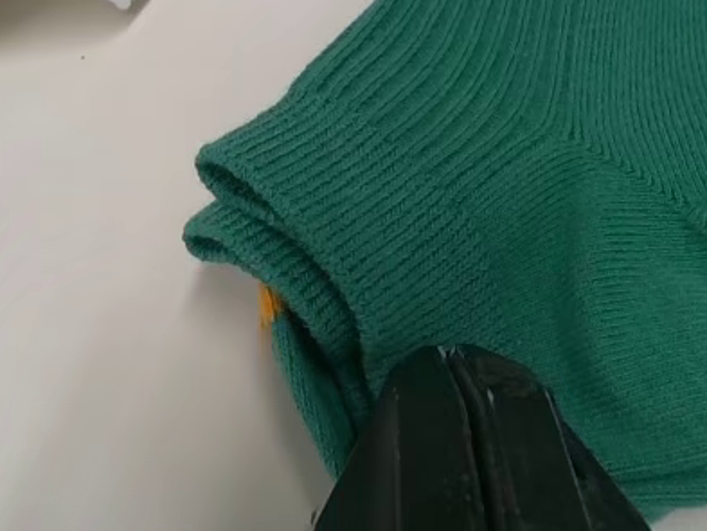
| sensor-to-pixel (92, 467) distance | 104 mm |
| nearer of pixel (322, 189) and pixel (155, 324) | Pixel (322, 189) |
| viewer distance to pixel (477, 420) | 70 mm |
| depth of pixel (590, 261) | 100 mm |
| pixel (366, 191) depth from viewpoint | 94 mm |
